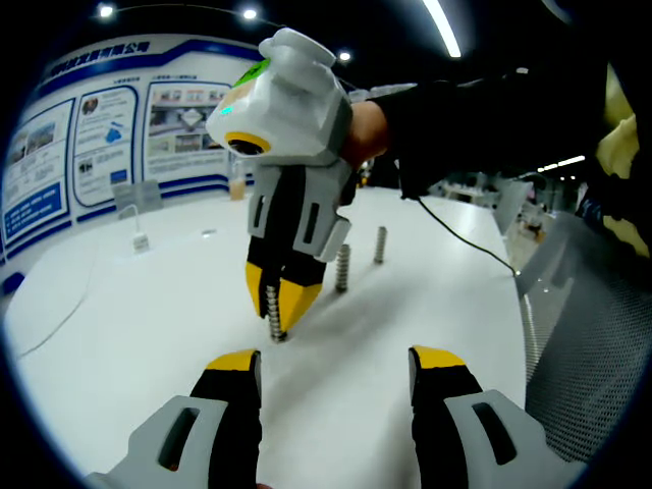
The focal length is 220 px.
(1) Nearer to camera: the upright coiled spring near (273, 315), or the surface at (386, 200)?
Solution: upright coiled spring near (273, 315)
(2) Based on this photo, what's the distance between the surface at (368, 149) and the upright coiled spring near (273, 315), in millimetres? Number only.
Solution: 148
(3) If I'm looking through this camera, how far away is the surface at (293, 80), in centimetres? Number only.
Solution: 8.2
